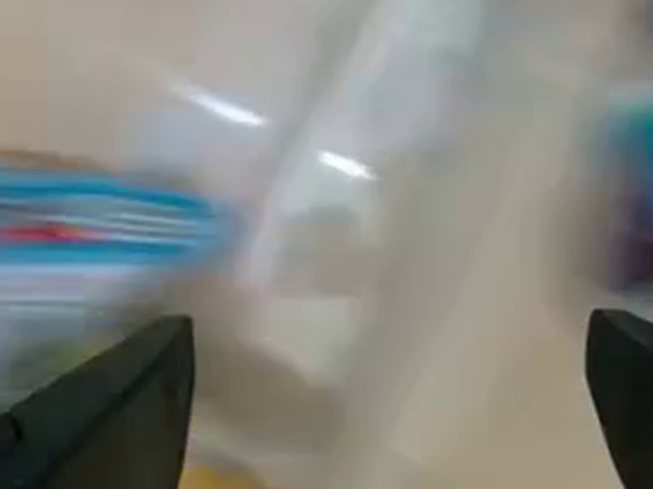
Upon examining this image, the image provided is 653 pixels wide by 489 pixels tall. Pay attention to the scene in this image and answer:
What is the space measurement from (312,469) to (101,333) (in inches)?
3.35

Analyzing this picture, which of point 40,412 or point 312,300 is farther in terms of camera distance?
point 312,300

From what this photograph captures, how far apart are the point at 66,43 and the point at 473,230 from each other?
15.6 cm

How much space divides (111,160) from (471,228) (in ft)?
0.414

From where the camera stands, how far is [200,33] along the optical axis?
25.8 cm

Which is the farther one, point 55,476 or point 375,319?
point 375,319

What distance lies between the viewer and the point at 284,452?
10.41 inches

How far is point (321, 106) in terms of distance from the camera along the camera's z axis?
25.5 centimetres

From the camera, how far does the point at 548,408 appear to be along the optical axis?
0.255 metres

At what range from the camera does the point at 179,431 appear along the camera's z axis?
9.8 cm

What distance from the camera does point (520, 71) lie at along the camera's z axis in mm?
249

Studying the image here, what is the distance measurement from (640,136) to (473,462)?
11.9cm

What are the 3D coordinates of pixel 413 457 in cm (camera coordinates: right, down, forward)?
(2.9, 7.2, 26.1)

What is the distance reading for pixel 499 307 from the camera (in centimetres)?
25.4

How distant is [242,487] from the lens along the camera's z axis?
0.266 m

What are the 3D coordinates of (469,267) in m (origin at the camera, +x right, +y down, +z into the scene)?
(0.048, 0.008, 0.254)

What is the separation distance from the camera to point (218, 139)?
25.9 centimetres

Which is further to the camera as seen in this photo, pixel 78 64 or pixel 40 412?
pixel 78 64

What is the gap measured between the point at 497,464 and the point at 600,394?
16.4 centimetres

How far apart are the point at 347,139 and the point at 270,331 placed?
0.232 feet

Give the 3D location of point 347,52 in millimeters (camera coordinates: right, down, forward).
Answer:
(7, -65, 253)
